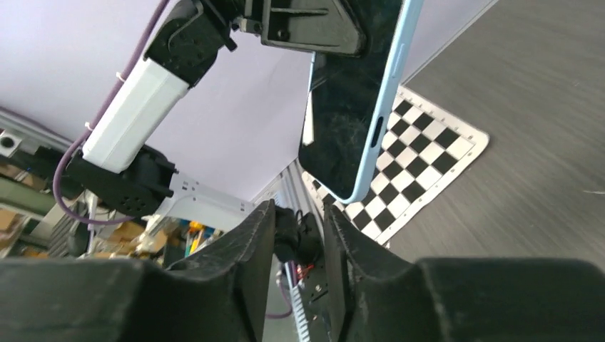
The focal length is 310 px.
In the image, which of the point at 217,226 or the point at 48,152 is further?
the point at 48,152

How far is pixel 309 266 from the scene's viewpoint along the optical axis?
2.093ft

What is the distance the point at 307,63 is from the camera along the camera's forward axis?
0.726 metres

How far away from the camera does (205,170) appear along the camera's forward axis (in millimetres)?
860

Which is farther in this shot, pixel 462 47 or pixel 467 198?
pixel 462 47

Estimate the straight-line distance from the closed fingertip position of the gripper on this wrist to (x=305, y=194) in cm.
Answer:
64.0

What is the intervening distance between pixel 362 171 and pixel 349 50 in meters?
0.073

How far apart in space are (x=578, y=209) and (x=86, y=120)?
0.916 meters

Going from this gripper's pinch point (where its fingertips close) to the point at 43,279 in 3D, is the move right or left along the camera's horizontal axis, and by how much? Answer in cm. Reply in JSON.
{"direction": "left", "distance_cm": 2.5}

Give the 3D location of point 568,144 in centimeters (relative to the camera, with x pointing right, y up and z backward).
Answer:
(36.6, 3.7, -42.3)

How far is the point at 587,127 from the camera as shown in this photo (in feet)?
1.365

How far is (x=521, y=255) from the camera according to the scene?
1.316 feet

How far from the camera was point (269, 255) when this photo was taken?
12.9 centimetres

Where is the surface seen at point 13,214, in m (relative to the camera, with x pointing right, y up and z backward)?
(-2.889, -0.427, -3.040)

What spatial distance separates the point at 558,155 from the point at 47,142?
3.121ft

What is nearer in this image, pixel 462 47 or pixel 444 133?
pixel 444 133

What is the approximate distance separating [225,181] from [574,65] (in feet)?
2.619

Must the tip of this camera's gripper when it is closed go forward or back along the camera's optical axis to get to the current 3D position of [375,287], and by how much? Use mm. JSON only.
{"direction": "back", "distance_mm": 105}

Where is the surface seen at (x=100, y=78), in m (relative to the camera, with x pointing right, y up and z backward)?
(-0.433, 0.199, -0.651)

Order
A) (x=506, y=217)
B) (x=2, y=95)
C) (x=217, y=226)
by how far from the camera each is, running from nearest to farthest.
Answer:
(x=506, y=217), (x=217, y=226), (x=2, y=95)

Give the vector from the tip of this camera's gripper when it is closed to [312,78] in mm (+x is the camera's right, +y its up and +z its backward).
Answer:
(9, 86, -76)

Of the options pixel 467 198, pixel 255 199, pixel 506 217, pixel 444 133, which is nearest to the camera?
pixel 506 217

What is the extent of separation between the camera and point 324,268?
61.3 centimetres

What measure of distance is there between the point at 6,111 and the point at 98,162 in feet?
1.527

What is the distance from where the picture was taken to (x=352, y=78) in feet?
0.626

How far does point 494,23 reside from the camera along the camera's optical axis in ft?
2.016

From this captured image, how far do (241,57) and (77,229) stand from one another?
1.678ft
